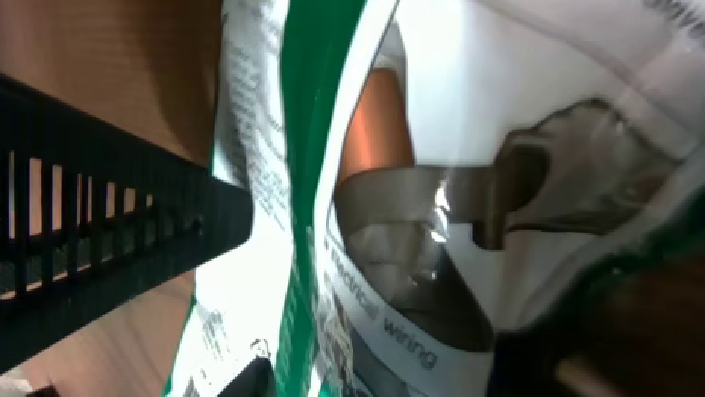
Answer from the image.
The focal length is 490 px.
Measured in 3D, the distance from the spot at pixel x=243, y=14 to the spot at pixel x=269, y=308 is 7.9 centimetres.
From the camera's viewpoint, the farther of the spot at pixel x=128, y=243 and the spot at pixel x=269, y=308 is the spot at pixel x=269, y=308.
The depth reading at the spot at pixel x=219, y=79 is 14.3 centimetres.
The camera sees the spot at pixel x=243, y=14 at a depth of 12.5 centimetres.
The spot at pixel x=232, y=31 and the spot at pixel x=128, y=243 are 6.0 centimetres apart.
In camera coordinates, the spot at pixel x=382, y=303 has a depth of 9.5 centimetres.
